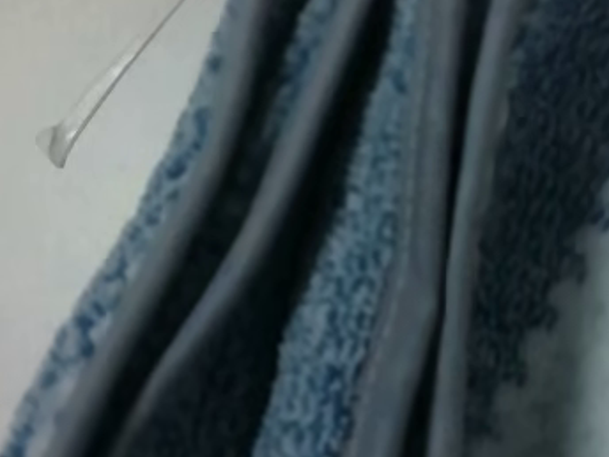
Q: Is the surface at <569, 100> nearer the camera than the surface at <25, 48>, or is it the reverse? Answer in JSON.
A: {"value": "surface at <569, 100>"}
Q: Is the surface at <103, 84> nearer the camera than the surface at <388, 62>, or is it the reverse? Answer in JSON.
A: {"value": "surface at <388, 62>"}
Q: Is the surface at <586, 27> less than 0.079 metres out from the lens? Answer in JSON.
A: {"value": false}
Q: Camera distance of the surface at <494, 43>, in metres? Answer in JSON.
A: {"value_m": 0.154}
